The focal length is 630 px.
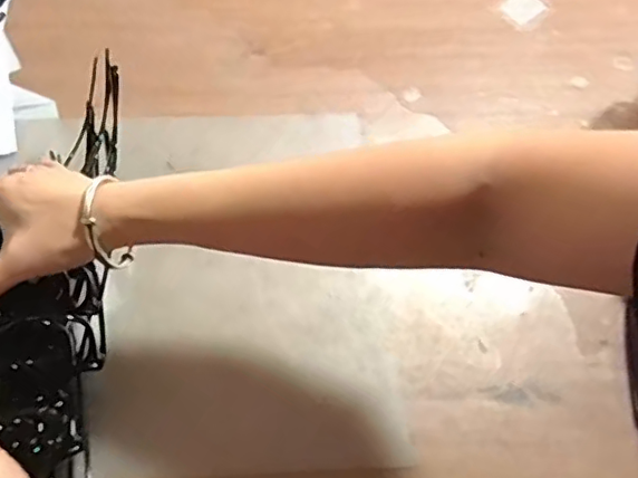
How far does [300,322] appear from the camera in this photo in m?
0.462

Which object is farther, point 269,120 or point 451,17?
point 451,17

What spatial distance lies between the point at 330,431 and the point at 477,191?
8.41 inches

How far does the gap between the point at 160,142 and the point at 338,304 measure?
199mm

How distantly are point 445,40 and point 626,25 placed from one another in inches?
7.11

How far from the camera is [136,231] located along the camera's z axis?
1.107 feet

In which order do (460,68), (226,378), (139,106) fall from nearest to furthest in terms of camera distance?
(226,378), (139,106), (460,68)

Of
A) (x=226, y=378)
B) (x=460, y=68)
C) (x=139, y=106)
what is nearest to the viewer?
(x=226, y=378)

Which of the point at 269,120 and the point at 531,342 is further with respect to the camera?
the point at 269,120

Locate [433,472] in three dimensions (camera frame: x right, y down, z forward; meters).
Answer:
(0.076, 0.159, 0.437)

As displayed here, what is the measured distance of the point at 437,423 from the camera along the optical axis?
17.88 inches

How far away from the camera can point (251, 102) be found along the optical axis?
1.804 feet

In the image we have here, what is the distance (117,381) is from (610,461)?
34.6 centimetres

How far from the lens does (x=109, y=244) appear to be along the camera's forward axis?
34.0 cm

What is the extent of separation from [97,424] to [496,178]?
0.300m

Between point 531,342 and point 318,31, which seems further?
point 318,31

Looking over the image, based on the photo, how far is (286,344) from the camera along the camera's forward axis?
0.454 m

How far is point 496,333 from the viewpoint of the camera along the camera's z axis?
1.589 ft

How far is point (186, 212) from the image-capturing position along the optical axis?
1.097 ft

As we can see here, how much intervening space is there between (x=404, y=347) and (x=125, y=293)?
20.9cm

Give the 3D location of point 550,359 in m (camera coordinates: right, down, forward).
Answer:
(0.166, 0.088, 0.481)

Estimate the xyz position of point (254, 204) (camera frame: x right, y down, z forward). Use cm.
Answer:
(-3.5, -1.8, 33.3)

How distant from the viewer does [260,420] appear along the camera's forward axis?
1.442 feet
